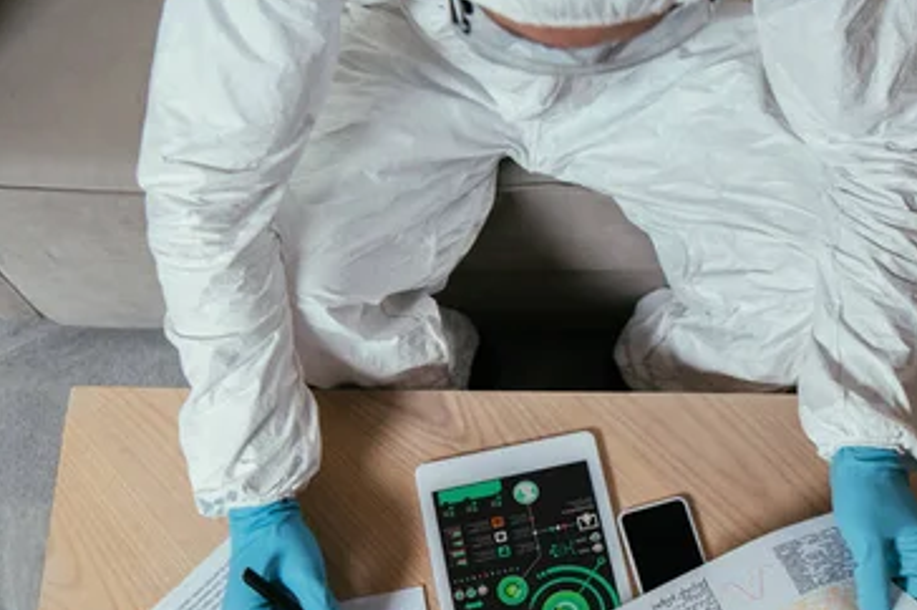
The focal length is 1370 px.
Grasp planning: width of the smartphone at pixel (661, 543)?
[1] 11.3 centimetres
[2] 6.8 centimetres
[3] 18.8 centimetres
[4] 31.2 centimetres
2
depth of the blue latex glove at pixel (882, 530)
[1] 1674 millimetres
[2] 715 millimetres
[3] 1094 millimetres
3
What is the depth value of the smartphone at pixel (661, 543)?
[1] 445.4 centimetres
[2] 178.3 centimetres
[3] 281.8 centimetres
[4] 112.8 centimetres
4
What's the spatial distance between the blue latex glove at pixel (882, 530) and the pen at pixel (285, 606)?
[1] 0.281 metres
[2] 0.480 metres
2
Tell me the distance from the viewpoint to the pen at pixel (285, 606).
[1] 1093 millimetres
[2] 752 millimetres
1
